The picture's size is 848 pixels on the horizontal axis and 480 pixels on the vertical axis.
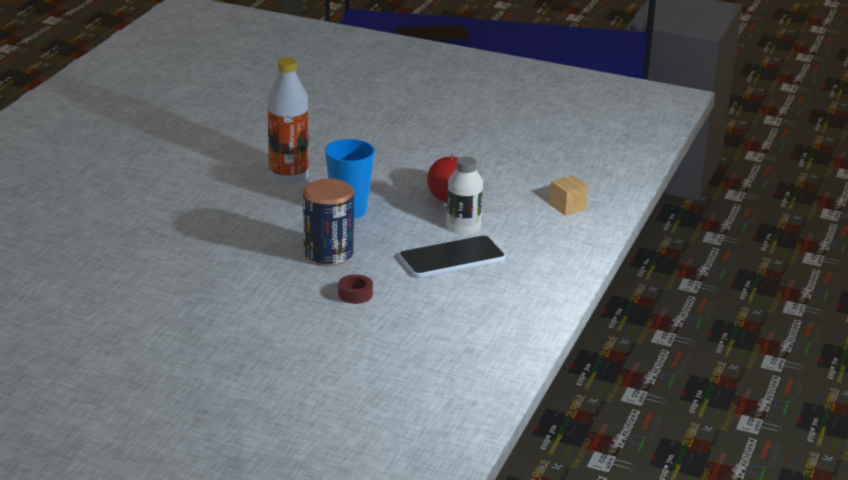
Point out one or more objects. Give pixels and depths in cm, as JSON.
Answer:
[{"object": "cup", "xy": [352, 168], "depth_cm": 250.7}, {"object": "block", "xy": [568, 195], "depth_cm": 257.4}]

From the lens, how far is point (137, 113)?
286.4 cm

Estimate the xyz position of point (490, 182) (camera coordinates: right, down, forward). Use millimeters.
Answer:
(108, -93, 2680)

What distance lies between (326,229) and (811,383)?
1362 millimetres

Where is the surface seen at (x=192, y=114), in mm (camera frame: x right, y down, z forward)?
(-400, -217, 2867)

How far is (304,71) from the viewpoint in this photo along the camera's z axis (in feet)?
9.966

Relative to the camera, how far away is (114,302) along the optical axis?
2.332 m

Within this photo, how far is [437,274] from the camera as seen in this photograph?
242.3 centimetres

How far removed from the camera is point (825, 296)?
3.650 metres

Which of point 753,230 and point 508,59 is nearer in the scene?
point 508,59

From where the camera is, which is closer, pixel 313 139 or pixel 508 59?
pixel 313 139

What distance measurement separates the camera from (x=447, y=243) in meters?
2.488

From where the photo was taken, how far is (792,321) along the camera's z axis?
140.01 inches

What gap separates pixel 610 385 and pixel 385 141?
2.711 ft

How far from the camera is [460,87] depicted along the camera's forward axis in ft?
9.832

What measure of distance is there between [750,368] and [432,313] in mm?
1260

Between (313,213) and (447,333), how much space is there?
277 mm
